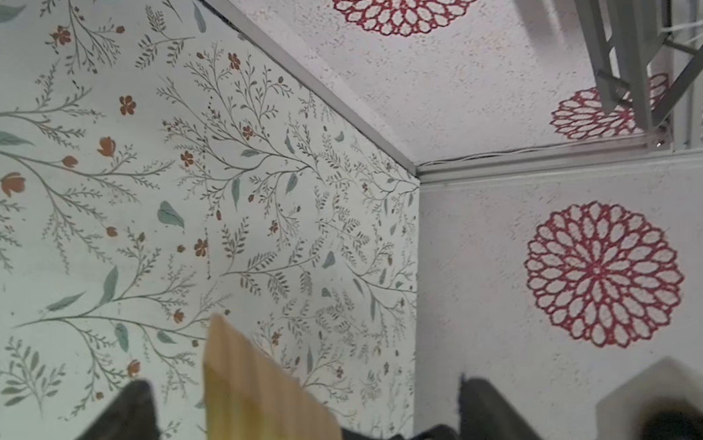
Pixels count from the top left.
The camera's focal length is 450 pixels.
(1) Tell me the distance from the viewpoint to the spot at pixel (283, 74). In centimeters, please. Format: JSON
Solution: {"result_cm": 55.1}
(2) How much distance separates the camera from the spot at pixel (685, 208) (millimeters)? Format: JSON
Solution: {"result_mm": 722}
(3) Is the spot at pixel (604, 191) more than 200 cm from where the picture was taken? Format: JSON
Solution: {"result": false}
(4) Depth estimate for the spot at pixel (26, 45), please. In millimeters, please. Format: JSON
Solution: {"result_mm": 301}
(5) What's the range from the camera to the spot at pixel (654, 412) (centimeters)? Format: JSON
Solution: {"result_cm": 13.9}
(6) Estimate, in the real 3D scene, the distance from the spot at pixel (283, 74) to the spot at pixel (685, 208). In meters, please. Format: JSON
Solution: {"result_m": 0.623}
